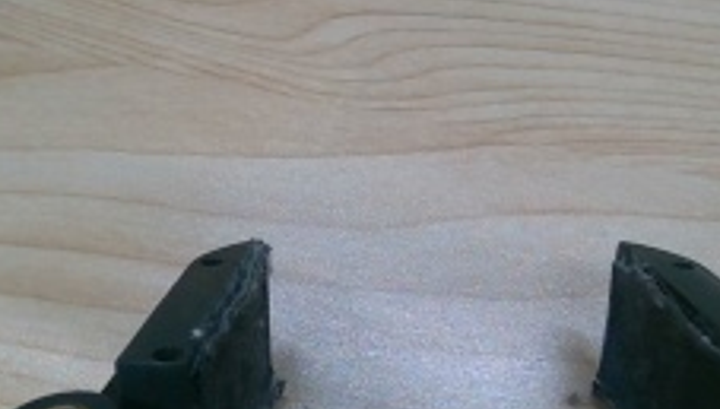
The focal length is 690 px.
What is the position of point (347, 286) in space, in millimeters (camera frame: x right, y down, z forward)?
(-2, 14, 115)

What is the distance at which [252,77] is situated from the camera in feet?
0.470

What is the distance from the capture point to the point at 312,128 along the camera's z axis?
0.135 metres

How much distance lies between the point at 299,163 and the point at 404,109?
24 millimetres

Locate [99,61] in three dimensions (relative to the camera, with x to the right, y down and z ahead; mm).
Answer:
(-53, -29, 147)

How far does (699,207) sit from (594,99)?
0.030 meters

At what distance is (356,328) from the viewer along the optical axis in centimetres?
11.1

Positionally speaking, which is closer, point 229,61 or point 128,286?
point 128,286

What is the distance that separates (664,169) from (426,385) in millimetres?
62

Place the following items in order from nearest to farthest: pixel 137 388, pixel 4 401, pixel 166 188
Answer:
pixel 137 388, pixel 4 401, pixel 166 188

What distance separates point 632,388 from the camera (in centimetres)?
8.4

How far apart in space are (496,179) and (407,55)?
0.116ft

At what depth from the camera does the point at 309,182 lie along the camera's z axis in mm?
128

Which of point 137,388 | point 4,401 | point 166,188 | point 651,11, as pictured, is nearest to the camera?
point 137,388

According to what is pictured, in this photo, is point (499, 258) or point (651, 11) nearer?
point (499, 258)

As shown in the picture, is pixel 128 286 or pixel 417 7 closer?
pixel 128 286

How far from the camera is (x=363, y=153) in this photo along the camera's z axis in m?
0.131

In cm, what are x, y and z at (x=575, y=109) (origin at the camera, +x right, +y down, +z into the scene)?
(4.3, -1.9, 13.7)

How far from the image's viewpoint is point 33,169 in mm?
131

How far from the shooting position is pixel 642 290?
0.079m

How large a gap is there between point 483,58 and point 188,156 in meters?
0.063

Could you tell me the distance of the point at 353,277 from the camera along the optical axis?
0.116 meters
